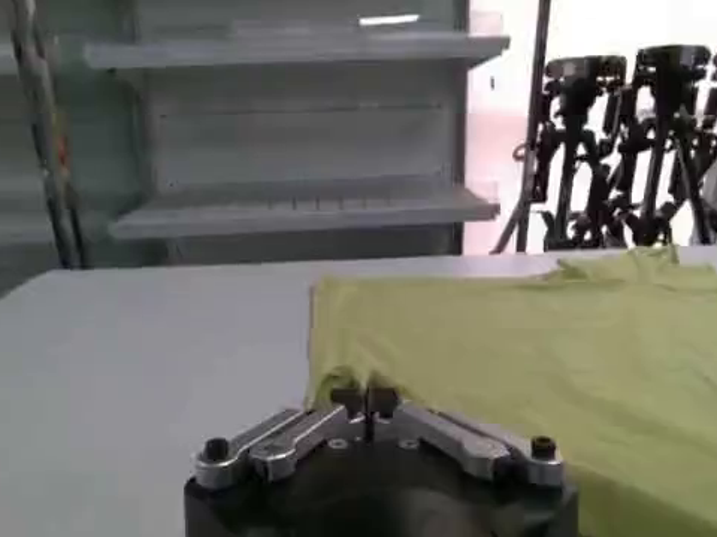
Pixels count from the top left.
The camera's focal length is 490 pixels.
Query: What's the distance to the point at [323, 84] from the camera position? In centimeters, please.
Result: 136.6 centimeters
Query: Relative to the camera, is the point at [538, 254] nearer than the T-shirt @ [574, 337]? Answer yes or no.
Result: no
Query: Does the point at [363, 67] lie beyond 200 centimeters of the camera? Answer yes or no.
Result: no
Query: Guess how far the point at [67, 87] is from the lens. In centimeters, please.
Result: 94.4 centimeters
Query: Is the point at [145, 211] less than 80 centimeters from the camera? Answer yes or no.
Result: no
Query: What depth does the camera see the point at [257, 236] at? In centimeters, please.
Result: 143.0 centimeters
